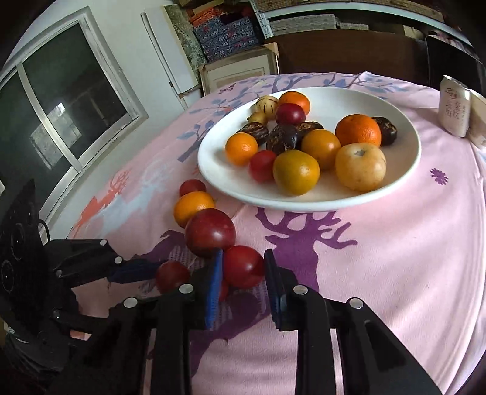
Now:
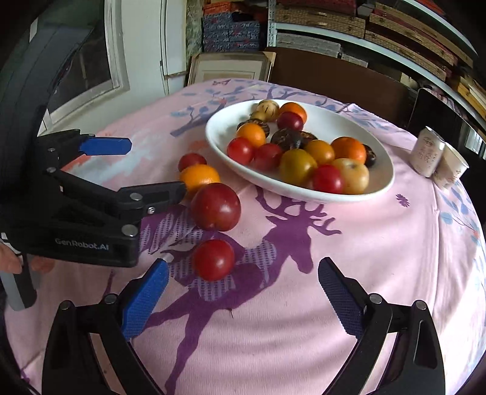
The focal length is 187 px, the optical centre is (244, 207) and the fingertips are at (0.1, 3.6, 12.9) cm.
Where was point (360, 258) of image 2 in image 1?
[383, 272]
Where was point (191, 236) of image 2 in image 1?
[194, 267]
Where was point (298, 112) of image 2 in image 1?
[296, 101]
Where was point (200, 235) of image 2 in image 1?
[201, 265]
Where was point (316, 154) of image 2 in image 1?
[316, 149]
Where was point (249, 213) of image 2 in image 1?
[249, 234]
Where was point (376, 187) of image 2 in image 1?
[401, 170]
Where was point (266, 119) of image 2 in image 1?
[265, 119]
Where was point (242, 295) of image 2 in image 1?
[238, 326]
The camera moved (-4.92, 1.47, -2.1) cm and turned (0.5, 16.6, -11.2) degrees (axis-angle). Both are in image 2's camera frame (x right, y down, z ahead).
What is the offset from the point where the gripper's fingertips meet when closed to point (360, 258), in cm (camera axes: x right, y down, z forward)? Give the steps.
In image 1: (383, 272)
Lens distortion: large, but it mostly cancels out here
With the camera's turn undone = (383, 272) rotated by (-0.5, -16.6, 11.2) degrees = (300, 282)
Shift in x = 300 - 360 = -60 px
Pixels from centre = 300 - 244 = 56 px
Depth = (focal length * move right - pixels from centre * move ahead) / shift = (187 * (-4.92) - 56 * (-2.1)) / (-60) = (-920.04 - (-117.6)) / (-60) = -802.44 / (-60) = 13.4 cm
Right of the camera: about 9.9 cm
Down from the camera: about 4.4 cm
From the fingertips = (right, down, depth) - fingertips = (9.9, 4.4, 13.4) - (0.1, 3.6, 12.9) = (9.8, 0.8, 0.5) cm
Between the fingers? no
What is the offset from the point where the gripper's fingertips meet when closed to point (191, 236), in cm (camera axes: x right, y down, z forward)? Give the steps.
In image 1: (194, 267)
Lens distortion: small
With the camera's turn undone = (194, 267) rotated by (-0.5, -16.6, 11.2) degrees = (116, 259)
Shift in x = 116 - 191 = -75 px
Pixels from centre = 116 - 244 = -128 px
Depth = (focal length * move right - pixels from centre * move ahead) / shift = (187 * (-4.92) - (-128) * (-2.1)) / (-75) = (-920.04 - 268.8) / (-75) = -1188.84 / (-75) = 15.9 cm
Right of the camera: about -4.7 cm
Down from the camera: about 2.6 cm
From the fingertips = (right, down, depth) - fingertips = (-4.7, 2.6, 15.9) - (0.1, 3.6, 12.9) = (-4.8, -1.0, 3.0) cm
Between the fingers? no
